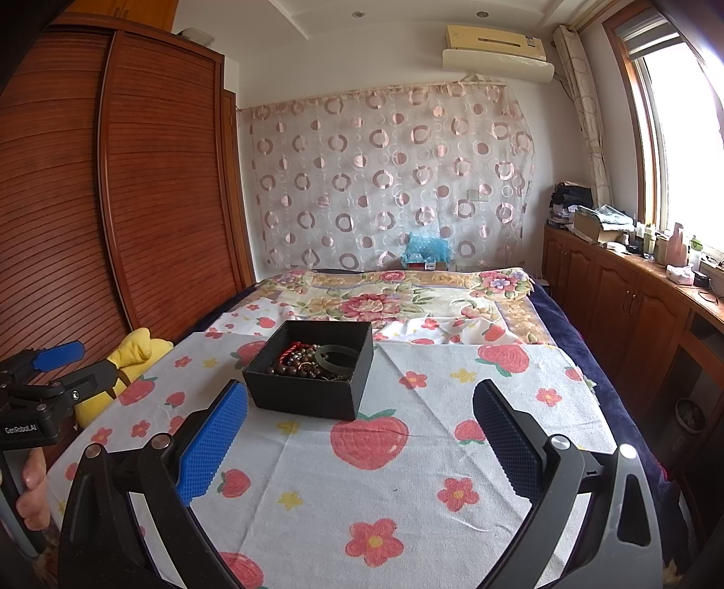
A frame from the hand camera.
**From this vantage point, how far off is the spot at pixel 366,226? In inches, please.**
82.5

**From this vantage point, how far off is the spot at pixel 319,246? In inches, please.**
87.8

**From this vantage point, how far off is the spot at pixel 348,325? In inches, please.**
14.7

